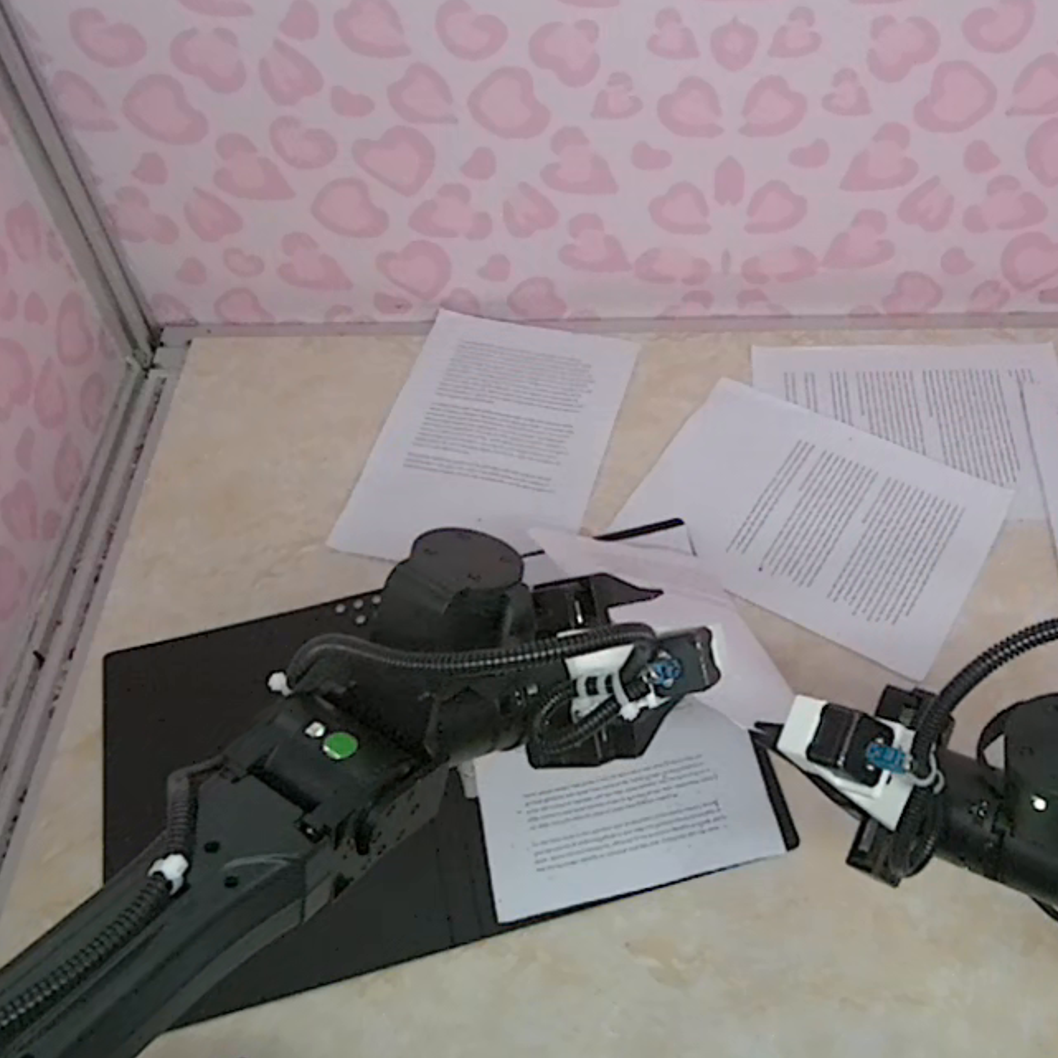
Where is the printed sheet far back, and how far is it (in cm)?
(999, 400), 117.5 cm
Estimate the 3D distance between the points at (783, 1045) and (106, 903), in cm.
49.3
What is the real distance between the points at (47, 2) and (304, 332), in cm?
37.9
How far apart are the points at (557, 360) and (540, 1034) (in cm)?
60.8
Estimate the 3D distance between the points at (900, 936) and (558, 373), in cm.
59.4
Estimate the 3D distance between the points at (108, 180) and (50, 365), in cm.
17.7
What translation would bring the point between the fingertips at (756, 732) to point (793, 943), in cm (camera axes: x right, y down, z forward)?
3.4, 17.7, 12.5
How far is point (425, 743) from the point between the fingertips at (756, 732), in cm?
22.1
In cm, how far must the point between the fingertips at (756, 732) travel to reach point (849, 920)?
22.3
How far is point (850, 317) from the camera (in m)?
1.264
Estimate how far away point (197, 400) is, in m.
1.194
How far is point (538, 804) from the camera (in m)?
0.915
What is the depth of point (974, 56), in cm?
105.3
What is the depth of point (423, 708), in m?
0.590
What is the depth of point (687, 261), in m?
1.217
